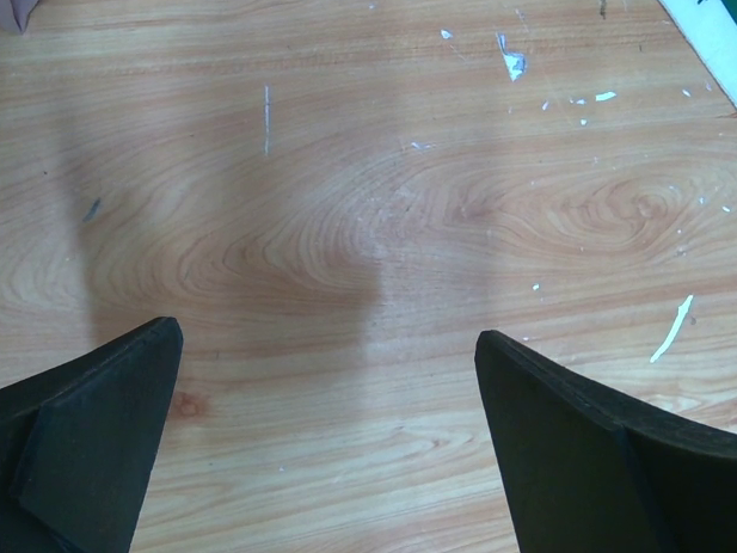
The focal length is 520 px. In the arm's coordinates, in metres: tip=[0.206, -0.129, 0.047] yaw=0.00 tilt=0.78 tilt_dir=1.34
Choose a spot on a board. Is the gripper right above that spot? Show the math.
Board: pixel (718, 8)
Going straight down, the gripper lands at: (302, 308)
Offset right in the image ≈ 0.167 m
Offset up in the image ≈ 0.118 m
Image right, in the arm's axes = (cos(yaw), sin(yaw)) = (cos(0.00), sin(0.00)) = (1.000, 0.000)
Image up, in the arm's axes = (-sin(yaw), cos(yaw)) = (0.000, 1.000)
Move = offset right × image right + offset up × image up = 0.167 × (1.000, 0.000) + 0.118 × (0.000, 1.000) = (0.167, 0.118) m
New position = tip + move = (0.206, -0.129) + (0.167, 0.118) = (0.373, -0.011) m
Distance to move = √(0.167² + 0.118²) = 0.204 m
Lined up (within 0.02 m)? 0.204 ≥ 0.02, so no
